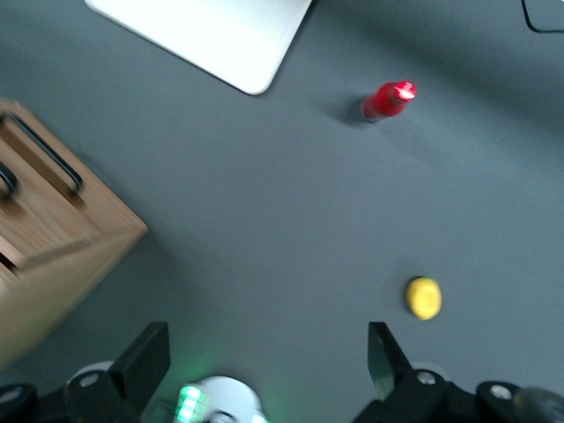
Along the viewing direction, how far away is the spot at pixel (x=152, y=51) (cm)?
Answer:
63 centimetres
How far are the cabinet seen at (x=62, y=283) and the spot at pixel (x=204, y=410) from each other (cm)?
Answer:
38 centimetres
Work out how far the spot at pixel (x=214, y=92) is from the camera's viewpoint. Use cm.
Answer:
64 centimetres
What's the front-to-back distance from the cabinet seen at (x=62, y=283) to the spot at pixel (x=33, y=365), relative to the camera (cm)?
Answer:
23 centimetres
